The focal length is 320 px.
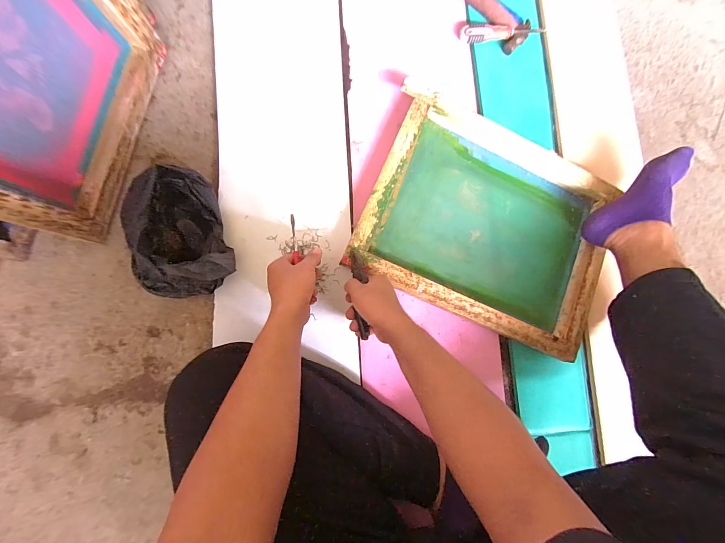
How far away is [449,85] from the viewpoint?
0.63m

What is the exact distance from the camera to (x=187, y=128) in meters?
0.57

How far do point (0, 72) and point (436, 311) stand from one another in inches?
26.87

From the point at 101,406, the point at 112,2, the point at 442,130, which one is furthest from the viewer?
the point at 442,130

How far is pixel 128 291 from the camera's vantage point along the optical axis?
54.0cm

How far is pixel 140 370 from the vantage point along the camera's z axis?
521 millimetres

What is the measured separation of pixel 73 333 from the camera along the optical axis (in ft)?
1.70

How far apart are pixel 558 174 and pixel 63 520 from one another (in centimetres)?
103.8

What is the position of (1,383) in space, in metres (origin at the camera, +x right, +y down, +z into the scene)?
(-0.557, 0.173, 0.491)

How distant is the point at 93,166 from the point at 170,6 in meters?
0.33

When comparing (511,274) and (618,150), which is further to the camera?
(618,150)

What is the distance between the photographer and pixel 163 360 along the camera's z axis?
1.730 ft

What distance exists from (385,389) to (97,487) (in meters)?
0.48

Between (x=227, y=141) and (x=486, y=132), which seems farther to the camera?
(x=486, y=132)

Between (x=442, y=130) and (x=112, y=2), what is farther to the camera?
(x=442, y=130)

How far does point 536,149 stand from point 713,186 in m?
0.45

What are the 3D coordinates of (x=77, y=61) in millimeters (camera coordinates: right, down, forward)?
(-408, -302, 455)

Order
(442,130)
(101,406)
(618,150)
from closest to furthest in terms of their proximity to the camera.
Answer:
1. (101,406)
2. (442,130)
3. (618,150)

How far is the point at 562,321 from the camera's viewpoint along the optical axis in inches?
23.31

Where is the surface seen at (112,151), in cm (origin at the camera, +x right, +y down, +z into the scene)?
(-39.7, -19.1, 50.4)

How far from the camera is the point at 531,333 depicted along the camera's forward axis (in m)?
0.57

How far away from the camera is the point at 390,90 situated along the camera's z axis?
612 mm

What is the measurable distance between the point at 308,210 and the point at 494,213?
360mm
